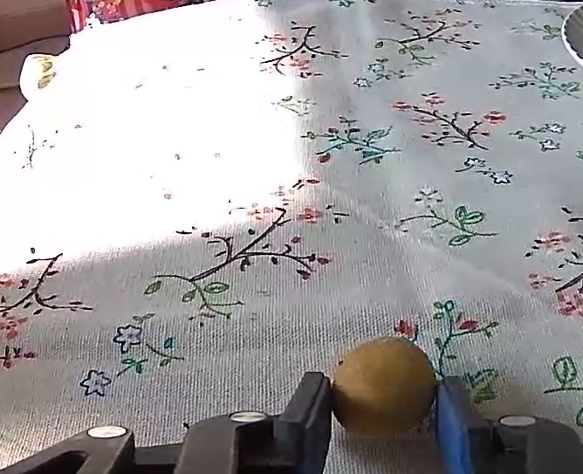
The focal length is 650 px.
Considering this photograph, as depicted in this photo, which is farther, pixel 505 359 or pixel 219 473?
pixel 505 359

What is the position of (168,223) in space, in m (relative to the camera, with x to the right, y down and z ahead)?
(-0.047, -0.005, 0.248)

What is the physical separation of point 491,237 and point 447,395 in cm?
10.8

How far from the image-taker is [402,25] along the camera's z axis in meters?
0.386

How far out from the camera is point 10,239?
244 mm

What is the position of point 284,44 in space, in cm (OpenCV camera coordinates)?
(-0.6, -11.2, 37.0)

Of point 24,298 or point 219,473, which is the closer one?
point 219,473

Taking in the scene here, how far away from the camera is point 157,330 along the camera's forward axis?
200mm

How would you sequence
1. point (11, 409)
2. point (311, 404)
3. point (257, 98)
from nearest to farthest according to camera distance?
point (311, 404) < point (11, 409) < point (257, 98)

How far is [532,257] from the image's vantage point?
21.4 centimetres

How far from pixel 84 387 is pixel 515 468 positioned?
0.135 metres

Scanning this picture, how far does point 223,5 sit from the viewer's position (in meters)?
0.409

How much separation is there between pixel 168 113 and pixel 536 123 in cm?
18.1

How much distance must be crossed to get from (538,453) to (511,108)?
254 mm

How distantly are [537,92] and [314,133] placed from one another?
0.125 meters

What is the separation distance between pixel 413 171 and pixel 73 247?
0.138 m

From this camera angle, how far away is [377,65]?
0.352m

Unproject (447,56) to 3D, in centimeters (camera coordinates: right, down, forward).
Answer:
(8.9, -10.6, 36.1)

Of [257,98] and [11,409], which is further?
[257,98]

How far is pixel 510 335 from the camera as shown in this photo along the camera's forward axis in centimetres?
19.0

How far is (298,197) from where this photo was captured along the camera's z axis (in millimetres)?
256

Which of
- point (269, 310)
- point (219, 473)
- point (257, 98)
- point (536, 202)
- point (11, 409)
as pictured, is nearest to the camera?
point (219, 473)

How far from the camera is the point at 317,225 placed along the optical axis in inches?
9.47
